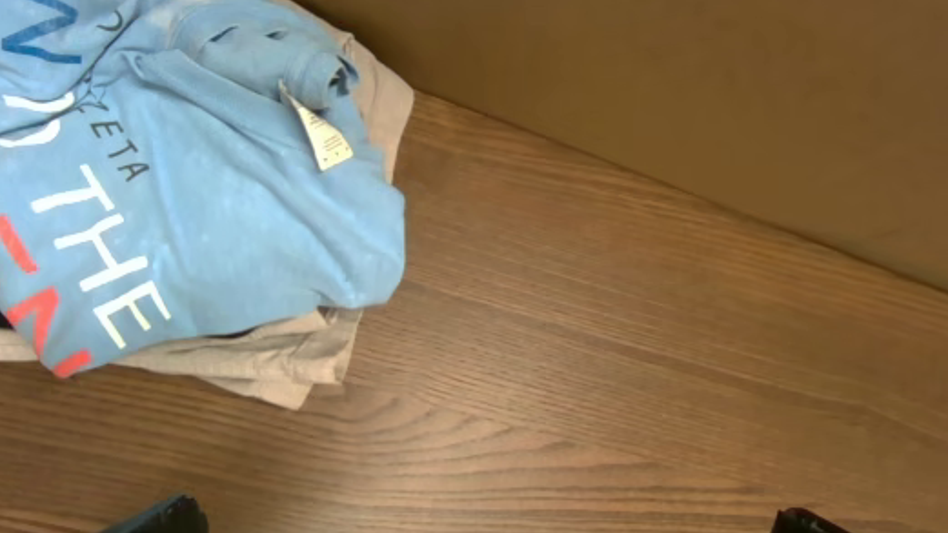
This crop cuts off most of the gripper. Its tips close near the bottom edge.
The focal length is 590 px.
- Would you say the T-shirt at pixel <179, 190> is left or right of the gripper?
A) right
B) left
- B
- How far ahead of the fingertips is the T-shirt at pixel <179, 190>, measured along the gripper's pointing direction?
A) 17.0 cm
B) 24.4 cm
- B
